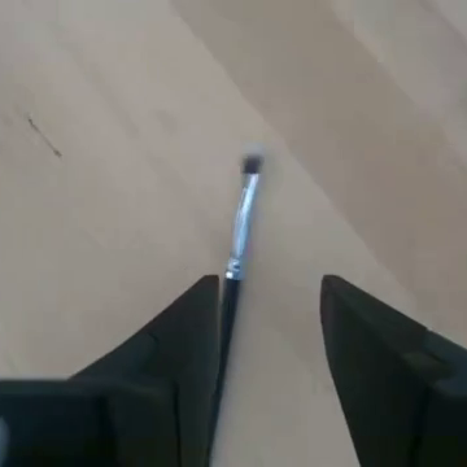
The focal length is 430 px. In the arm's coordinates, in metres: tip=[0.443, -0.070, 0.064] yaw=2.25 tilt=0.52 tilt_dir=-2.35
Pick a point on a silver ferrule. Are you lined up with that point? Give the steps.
Silver ferrule: pixel (251, 177)
Where the gripper would land: (264, 304)
Error right in the picture: about -0.004 m
Error up in the picture: about 0.047 m
Picture right, in the arm's axes = (cos(yaw), sin(yaw)) = (cos(2.25), sin(2.25)) = (-0.628, 0.778)
Picture up, in the arm's axes = (-sin(yaw), cos(yaw)) = (-0.778, -0.628)
Move = error right * picture right + error up * picture up = -0.004 * (-0.628, 0.778) + 0.047 * (-0.778, -0.628) = (-0.034, -0.033) m
Goal = tip + move = (0.443, -0.070) + (-0.034, -0.033) = (0.409, -0.103) m
Distance to move = sqrt((-0.034)^2 + (-0.033)^2) = 0.047 m
Lined up (within 0.02 m)? 0.047 >= 0.02, so no
